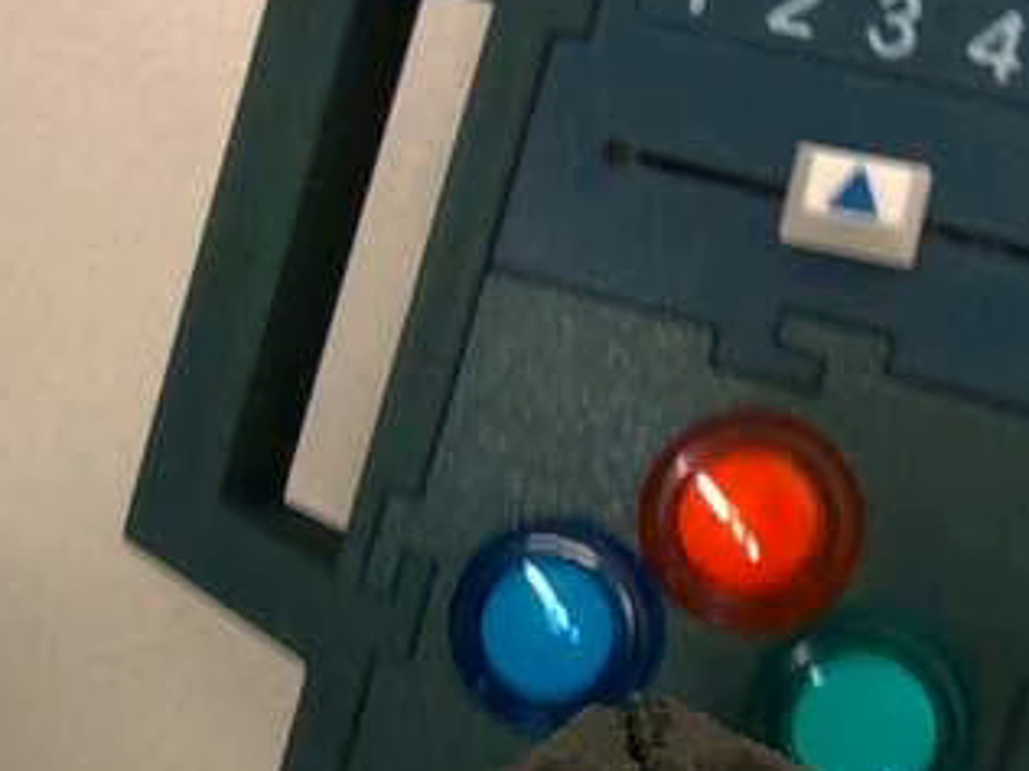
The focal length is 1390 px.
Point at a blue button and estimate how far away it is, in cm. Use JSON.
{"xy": [551, 619], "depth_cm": 20.4}
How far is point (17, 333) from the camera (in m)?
0.325
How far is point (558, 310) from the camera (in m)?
0.212
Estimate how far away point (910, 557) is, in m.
0.203
